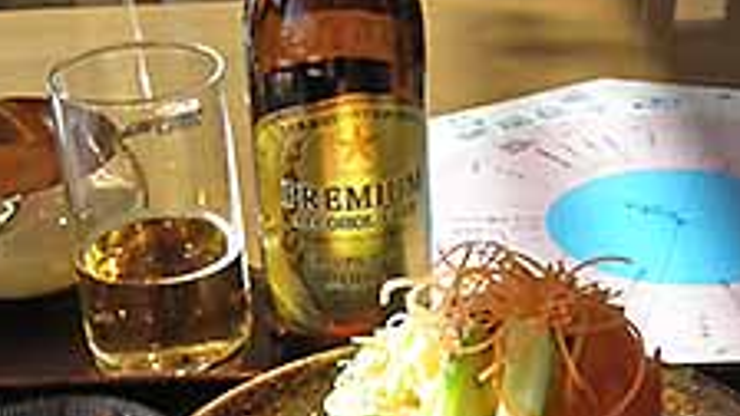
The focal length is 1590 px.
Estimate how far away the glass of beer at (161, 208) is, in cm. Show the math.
Opposite edges: (134, 39), (174, 376)
Actual size: about 12.5 cm
Apparent size = sqrt((174 - 134)^2 + (376 - 39)^2) = 339 px
Distance from the camera = focal length * actual size / apparent size = 1590 * 12.5 / 339 = 58.6 cm
